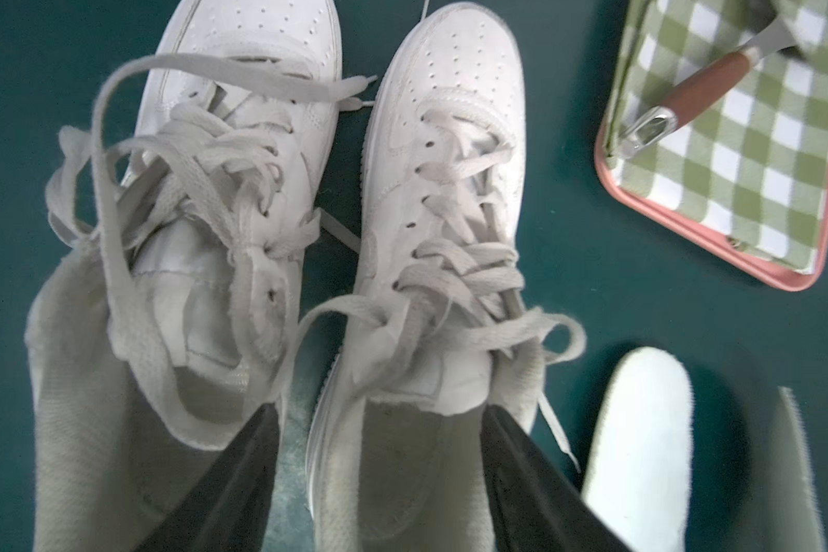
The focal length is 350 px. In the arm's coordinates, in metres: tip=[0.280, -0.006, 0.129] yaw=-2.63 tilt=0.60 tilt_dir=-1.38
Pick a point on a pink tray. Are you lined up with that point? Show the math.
Pink tray: pixel (778, 276)
Where the gripper would land if lowered vertically: (342, 344)
Gap right in the image ~ 0.327 m
Gap up in the image ~ 0.037 m
Image right, in the arm's axes = (cos(yaw), sin(yaw)) = (cos(-2.63), sin(-2.63)) = (-0.872, -0.490)
Image up, in the arm's axes = (-sin(yaw), cos(yaw)) = (0.490, -0.872)
Move = gap right * image right + gap up * image up = 0.327 * (-0.872, -0.490) + 0.037 * (0.490, -0.872) = (-0.267, -0.192) m
New position = tip + move = (0.280, -0.006) + (-0.267, -0.192) = (0.013, -0.198) m
Distance to move = sqrt((-0.267)**2 + (-0.192)**2) = 0.329 m
Lined up (within 0.02 m)? 0.329 >= 0.02, so no
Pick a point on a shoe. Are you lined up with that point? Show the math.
Shoe: pixel (170, 261)
Where the gripper would land if lowered vertically: (342, 344)
Gap right in the image ~ -0.064 m
Gap up in the image ~ 0.045 m
Image right, in the arm's axes = (cos(yaw), sin(yaw)) = (cos(-2.63), sin(-2.63)) = (-0.872, -0.490)
Image up, in the arm's axes = (-sin(yaw), cos(yaw)) = (0.490, -0.872)
Move = gap right * image right + gap up * image up = -0.064 * (-0.872, -0.490) + 0.045 * (0.490, -0.872) = (0.078, -0.008) m
New position = tip + move = (0.280, -0.006) + (0.078, -0.008) = (0.358, -0.014) m
Distance to move = sqrt(0.078**2 + (-0.008)**2) = 0.078 m
Lined up (within 0.02 m)? 0.078 >= 0.02, so no
